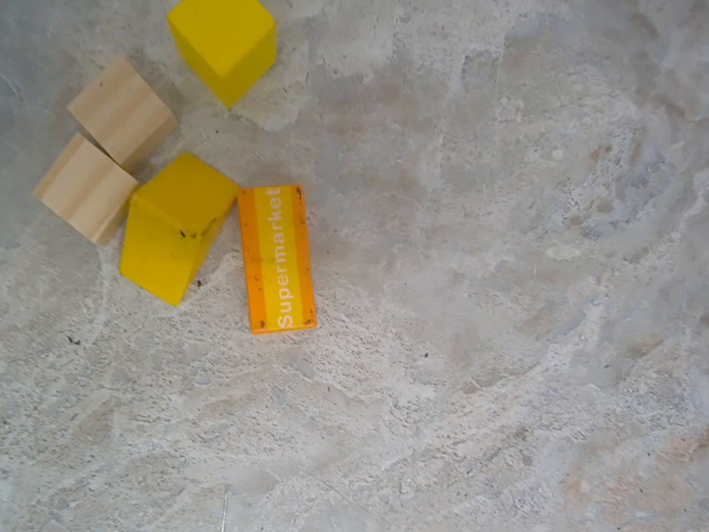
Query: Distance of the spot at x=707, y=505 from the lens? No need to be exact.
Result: 249 mm, roughly.
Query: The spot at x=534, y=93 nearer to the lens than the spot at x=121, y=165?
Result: no
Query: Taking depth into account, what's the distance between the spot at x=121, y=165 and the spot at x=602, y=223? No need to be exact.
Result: Approximately 227 mm.
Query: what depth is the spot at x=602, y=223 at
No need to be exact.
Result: It's about 249 mm away.
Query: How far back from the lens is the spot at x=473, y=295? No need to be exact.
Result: That's 235 mm.
